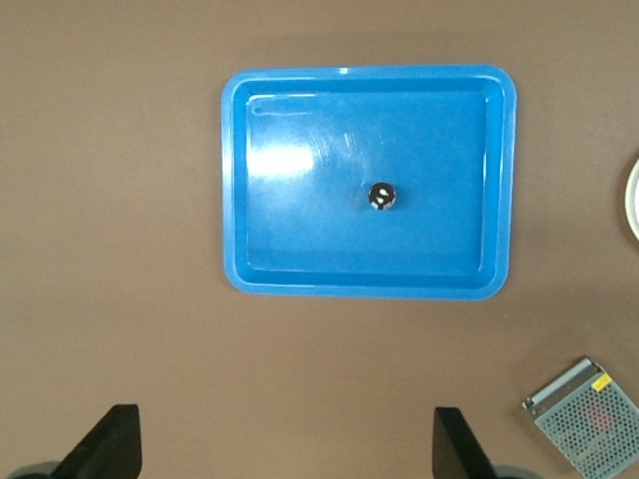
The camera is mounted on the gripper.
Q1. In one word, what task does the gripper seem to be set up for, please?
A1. Picking

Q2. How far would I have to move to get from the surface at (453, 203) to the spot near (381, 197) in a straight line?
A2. around 100 mm

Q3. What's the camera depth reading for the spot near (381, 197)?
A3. around 552 mm

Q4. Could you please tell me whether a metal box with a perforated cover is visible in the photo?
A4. Yes, a metal box with a perforated cover is visible.

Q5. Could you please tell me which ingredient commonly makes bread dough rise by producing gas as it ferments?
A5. Yeast

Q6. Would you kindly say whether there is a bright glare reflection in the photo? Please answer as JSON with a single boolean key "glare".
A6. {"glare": true}

